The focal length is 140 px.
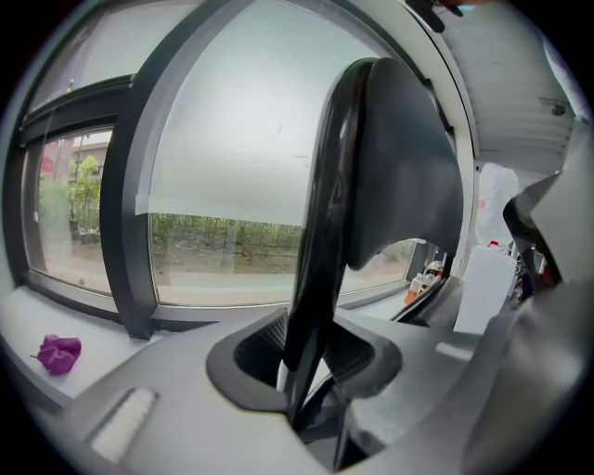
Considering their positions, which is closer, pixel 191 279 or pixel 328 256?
pixel 328 256

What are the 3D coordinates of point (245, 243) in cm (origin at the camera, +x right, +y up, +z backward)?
(-16.1, -1.3, -40.9)

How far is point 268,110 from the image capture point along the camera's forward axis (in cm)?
33.0

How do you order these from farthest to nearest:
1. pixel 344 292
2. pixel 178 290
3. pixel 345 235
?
pixel 344 292 → pixel 178 290 → pixel 345 235

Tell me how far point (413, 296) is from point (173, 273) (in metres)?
1.142

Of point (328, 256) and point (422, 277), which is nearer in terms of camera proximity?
point (328, 256)

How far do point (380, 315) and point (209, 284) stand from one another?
729 mm

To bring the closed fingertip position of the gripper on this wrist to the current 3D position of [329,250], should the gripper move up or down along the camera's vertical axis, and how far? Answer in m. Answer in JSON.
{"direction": "up", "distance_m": 0.048}

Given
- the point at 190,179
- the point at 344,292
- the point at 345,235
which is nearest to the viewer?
the point at 345,235

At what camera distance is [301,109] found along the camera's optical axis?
36.3 centimetres

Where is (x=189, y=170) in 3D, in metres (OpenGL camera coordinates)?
(-0.286, 0.182, -0.292)

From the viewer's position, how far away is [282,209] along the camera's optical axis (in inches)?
16.54

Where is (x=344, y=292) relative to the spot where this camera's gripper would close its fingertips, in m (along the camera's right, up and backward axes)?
(0.222, -0.213, -0.543)

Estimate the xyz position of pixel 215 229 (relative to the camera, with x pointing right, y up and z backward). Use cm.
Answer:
(-23.4, 2.7, -36.3)

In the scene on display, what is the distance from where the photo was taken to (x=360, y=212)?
0.062 meters

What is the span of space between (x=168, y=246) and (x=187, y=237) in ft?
0.222

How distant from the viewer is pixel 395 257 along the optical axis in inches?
32.55

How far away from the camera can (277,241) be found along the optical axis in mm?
451

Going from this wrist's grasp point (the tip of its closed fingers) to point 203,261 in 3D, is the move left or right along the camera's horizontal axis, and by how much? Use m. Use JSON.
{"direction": "left", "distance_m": 0.290}

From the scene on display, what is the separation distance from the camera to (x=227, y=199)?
0.351 metres

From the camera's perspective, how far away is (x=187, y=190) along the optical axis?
0.991 ft

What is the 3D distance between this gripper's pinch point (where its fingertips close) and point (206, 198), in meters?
0.371

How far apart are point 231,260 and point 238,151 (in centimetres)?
31.8

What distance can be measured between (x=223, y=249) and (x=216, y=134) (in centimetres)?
32.5

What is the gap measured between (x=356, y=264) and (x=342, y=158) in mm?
52

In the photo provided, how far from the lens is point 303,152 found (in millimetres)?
406
